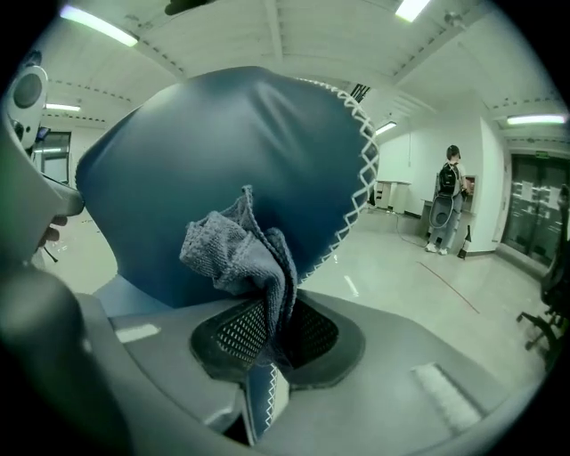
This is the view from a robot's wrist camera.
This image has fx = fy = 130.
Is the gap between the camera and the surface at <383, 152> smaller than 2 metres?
No.
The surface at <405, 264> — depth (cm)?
108.8
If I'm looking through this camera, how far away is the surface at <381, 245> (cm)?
154.2
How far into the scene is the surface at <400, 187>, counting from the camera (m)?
2.467
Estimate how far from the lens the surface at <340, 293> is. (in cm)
77.7
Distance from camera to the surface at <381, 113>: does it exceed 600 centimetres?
No.
